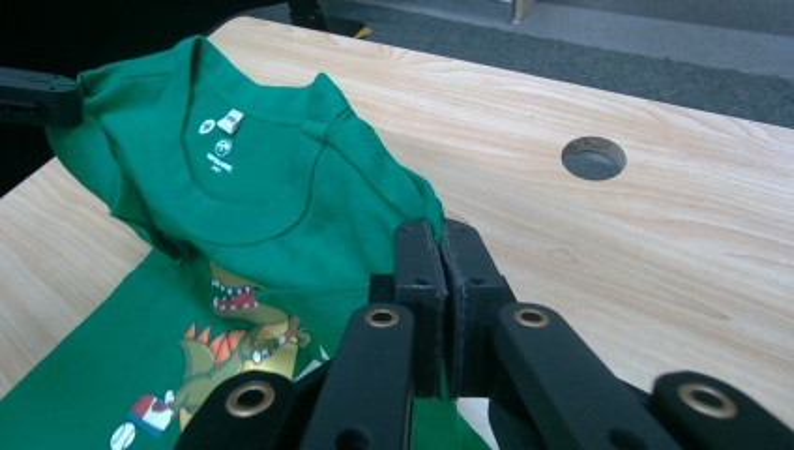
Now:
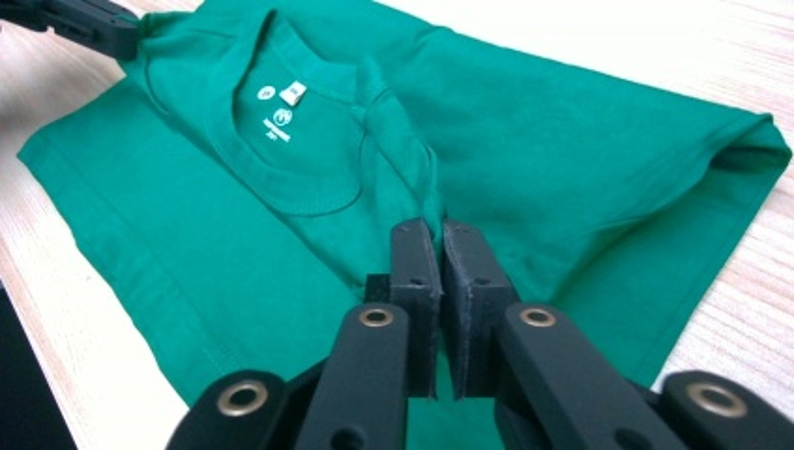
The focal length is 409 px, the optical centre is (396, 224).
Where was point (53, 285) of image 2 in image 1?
out of view
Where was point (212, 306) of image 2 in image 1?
out of view
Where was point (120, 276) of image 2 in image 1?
out of view
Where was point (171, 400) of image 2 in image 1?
out of view
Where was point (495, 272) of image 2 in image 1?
on the gripper
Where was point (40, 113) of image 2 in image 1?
out of view
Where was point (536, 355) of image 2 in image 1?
on the gripper
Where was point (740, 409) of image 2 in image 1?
on the gripper
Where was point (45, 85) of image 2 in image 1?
out of view
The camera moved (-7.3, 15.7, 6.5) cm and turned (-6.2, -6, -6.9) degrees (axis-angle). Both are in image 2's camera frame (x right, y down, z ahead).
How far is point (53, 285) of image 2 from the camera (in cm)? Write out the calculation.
Same point in image 1: out of view, so can't triangulate
Depth by eye ~ 21.0 cm
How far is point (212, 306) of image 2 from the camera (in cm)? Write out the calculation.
Same point in image 1: out of view, so can't triangulate
Depth by eye ~ 18.2 cm
